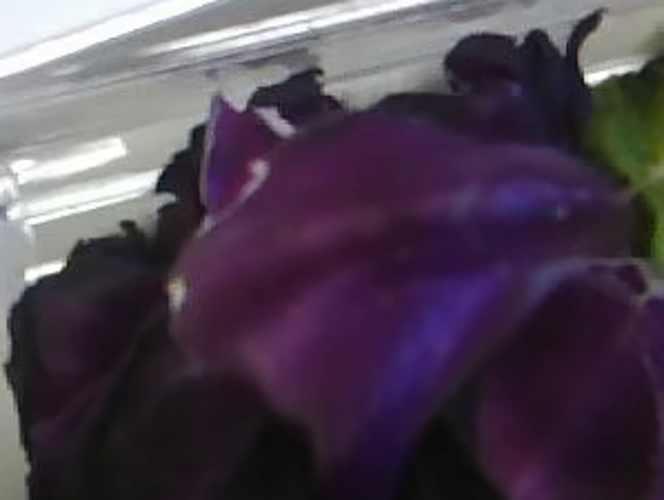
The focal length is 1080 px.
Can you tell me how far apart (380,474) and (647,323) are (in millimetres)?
63

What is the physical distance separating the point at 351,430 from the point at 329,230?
2.0cm

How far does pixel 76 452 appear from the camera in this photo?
0.15m

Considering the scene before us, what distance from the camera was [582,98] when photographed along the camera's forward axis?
0.560 feet

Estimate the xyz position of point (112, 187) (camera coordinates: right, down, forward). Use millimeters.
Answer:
(-36, -10, 181)

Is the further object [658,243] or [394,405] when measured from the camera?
[658,243]

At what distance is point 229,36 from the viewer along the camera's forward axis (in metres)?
0.18

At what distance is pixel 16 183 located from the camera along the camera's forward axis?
18.0 cm

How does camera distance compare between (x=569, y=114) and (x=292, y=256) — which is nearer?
(x=292, y=256)

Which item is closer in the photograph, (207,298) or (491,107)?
(207,298)

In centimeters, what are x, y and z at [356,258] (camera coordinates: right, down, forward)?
(0.2, 0.1, 10.6)

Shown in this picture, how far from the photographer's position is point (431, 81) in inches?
6.94

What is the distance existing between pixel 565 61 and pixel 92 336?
0.274ft

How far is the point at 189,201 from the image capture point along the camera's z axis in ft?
0.54

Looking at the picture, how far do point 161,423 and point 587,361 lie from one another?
58mm

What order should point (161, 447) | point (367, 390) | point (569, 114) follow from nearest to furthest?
1. point (367, 390)
2. point (161, 447)
3. point (569, 114)

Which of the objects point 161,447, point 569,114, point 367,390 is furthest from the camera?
point 569,114

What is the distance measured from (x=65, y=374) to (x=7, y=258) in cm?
3.3

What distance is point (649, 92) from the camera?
0.578ft

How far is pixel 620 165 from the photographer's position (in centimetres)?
17.4

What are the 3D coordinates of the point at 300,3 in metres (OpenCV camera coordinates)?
(-0.005, -0.041, 0.180)

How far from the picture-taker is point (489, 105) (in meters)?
0.16

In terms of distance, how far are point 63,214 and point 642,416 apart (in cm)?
9.7
